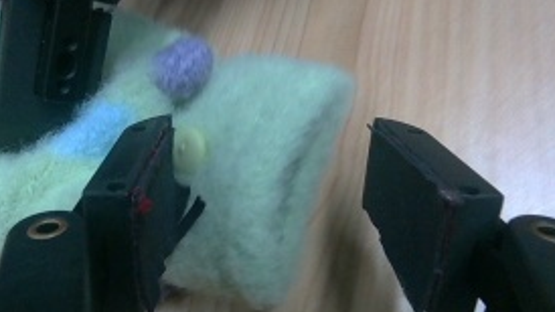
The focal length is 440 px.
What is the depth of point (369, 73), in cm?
14.2
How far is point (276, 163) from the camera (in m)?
0.093
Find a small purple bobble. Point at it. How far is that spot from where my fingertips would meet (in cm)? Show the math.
Where the fingertips would meet: at (270, 163), depth ≈ 11.2 cm
Small purple bobble: at (185, 59), depth ≈ 11.7 cm
Ahead = object depth - fingertip depth = 11.7 - 11.2 = 0.5 cm
Right of the fingertips ≈ -2.2 cm
Down from the fingertips ≈ -2.7 cm
Distance = √(ahead² + right² + down²) = √(0.5² + (-2.2)² + (-2.7)²) = 3.5 cm
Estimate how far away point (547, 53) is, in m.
0.134
